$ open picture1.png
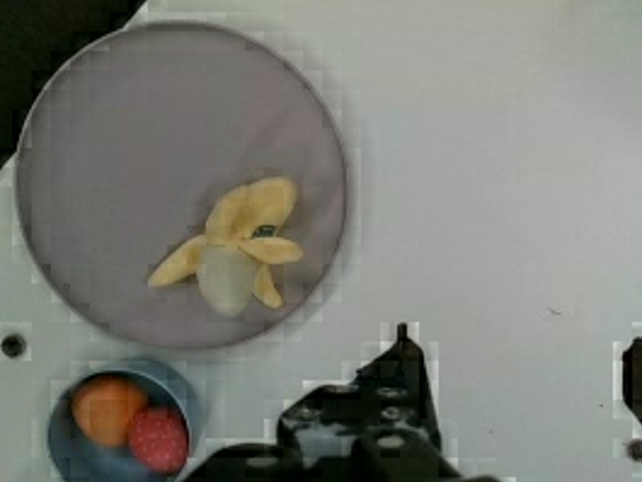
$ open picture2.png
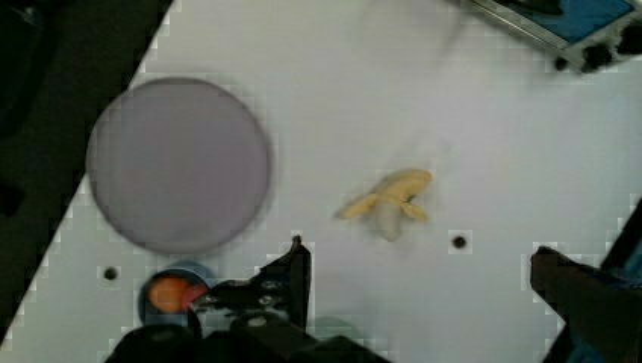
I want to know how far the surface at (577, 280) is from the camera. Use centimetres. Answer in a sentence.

The z-distance from the camera to the surface at (577, 280) is 14.2 centimeters.

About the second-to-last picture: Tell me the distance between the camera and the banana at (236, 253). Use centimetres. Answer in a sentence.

The banana at (236, 253) appears at a camera distance of 53.3 centimeters.

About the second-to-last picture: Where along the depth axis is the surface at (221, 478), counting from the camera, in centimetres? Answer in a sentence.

The estimated depth of the surface at (221, 478) from the camera is 10.3 centimeters.

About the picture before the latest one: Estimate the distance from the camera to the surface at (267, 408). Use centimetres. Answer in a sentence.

The distance from the camera to the surface at (267, 408) is 55.2 centimeters.

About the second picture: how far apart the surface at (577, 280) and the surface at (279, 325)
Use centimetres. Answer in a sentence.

The direct distance between the surface at (577, 280) and the surface at (279, 325) works out to 9.5 centimeters.

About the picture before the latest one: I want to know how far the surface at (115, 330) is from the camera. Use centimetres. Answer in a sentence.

The surface at (115, 330) has a depth from the camera of 55.5 centimeters.

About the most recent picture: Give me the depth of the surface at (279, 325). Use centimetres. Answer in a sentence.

The distance from the camera to the surface at (279, 325) comes out to 10.1 centimeters.

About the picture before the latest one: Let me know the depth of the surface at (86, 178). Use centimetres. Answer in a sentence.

The camera sees the surface at (86, 178) at a depth of 55.5 centimeters.

